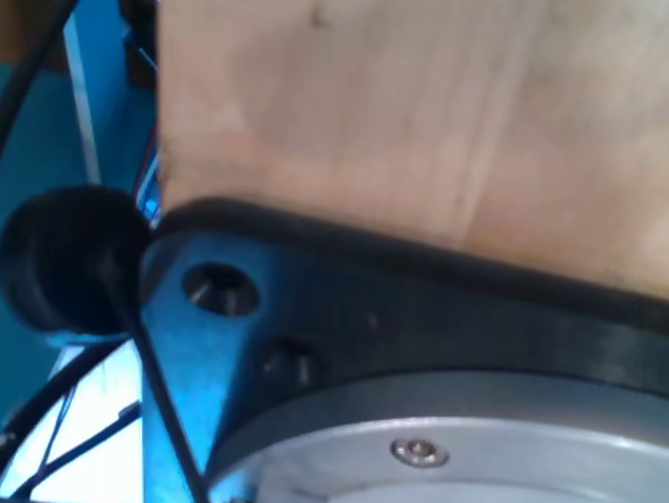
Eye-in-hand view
Checking: how far is point x=340, y=323 from my camera right now? In inches, please. Tell me briefly.
Answer:
Estimated at 5.4 inches.
distance camera point x=280, y=499
In inches, please. Tell me briefly.
Answer:
Around 6.2 inches.
Give me the depth of point x=409, y=452. In inches, please. Tell me briefly.
Answer:
Roughly 5.5 inches.
Work out how far point x=201, y=304 is from the camera's viewpoint. In inches, please. Tell me briefly.
Answer:
It's about 5.5 inches away.
